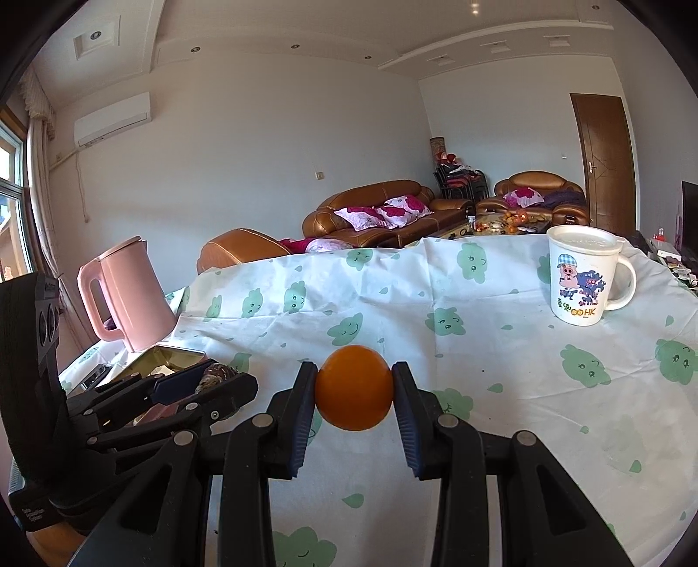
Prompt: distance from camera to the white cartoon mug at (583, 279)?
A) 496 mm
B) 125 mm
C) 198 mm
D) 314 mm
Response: C

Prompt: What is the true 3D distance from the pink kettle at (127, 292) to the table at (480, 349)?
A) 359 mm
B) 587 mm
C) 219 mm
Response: B

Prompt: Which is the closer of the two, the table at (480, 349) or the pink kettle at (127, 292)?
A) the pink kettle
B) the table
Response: B

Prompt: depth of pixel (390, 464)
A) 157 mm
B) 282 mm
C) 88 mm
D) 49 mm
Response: A

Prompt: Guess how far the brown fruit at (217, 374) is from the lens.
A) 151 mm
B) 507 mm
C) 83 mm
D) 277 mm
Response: A

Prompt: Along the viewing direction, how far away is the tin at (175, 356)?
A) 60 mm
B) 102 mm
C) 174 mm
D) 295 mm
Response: D

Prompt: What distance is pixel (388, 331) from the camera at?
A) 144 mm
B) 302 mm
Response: B

